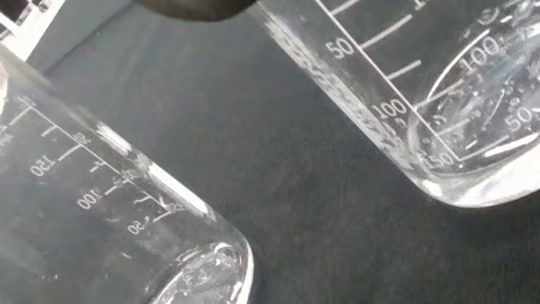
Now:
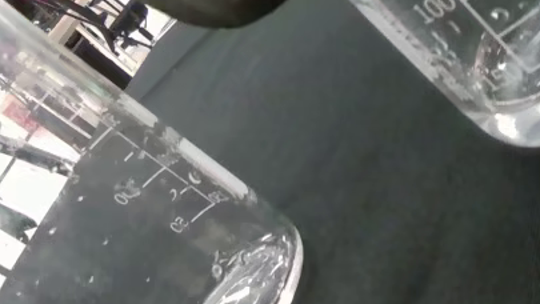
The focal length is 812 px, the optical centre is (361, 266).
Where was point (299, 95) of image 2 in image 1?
[240, 97]
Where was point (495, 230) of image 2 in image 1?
[423, 274]
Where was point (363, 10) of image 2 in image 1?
[325, 93]
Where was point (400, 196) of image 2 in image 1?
[342, 226]
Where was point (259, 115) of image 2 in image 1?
[199, 109]
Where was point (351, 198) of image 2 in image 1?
[296, 218]
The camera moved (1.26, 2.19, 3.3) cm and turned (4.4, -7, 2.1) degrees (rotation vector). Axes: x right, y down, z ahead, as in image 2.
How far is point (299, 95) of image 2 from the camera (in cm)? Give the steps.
In image 1: (240, 97)
Lens distortion: small
Without the rotation = (240, 97) rotated by (-4.4, 7, -2.1) degrees = (336, 165)
Shift in y = 165 - 95 = 70 px
Pixels from centre = 165 - 266 = -101 px
Depth = (focal length × move down - pixels from centre × move ahead) / shift = (812 × 2.19 - (-101) × 3.3) / 70 = (1778.28 - (-333.3)) / 70 = 2111.58 / 70 = 30.2 cm
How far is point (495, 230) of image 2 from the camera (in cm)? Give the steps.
In image 1: (423, 274)
Lens distortion: small
Without the rotation = (423, 274) rotated by (-4.4, 7, -2.1) degrees = (526, 333)
Shift in y = 333 - 230 = 103 px
Pixels from centre = 333 - 266 = 67 px
Depth = (focal length × move down - pixels from centre × move ahead) / shift = (812 × 2.19 - 67 × 3.3) / 103 = (1778.28 - 221.1) / 103 = 1557.18 / 103 = 15.1 cm
